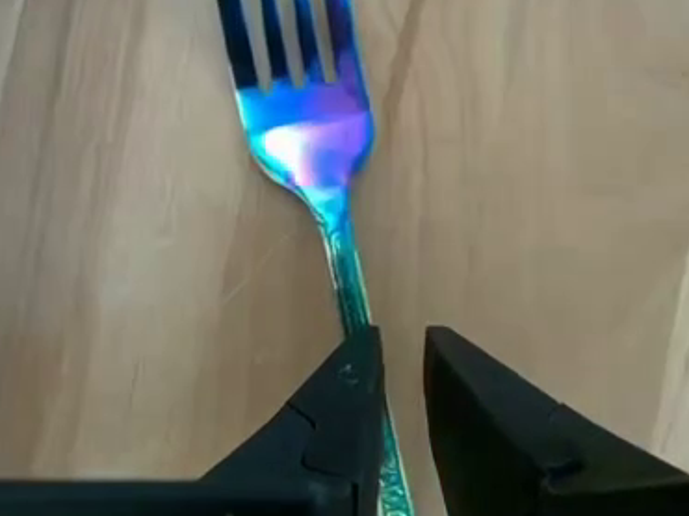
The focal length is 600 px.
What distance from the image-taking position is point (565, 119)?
0.420 feet

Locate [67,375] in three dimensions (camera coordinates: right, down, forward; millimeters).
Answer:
(-52, 22, 113)

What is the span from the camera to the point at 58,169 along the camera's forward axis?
114 millimetres

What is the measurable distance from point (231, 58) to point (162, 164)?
0.079ft

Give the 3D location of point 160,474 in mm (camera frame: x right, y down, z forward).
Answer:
(-35, 41, 115)

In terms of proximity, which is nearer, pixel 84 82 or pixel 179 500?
pixel 179 500

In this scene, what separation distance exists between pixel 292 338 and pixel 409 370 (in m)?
0.02

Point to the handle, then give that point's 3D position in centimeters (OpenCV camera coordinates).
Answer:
(350, 283), at (0.1, 0.5, 11.7)

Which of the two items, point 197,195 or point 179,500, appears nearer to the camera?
point 179,500

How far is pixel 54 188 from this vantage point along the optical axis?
0.11 meters

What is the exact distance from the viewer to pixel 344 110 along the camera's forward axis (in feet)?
0.38

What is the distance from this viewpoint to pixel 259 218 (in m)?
0.12

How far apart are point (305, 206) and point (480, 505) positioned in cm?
6.6

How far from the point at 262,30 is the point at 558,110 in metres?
0.06

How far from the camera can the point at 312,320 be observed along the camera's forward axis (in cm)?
11.9

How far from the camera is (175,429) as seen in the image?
11.5cm

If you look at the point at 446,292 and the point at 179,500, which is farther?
the point at 446,292

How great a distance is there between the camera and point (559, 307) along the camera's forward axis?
4.97 inches
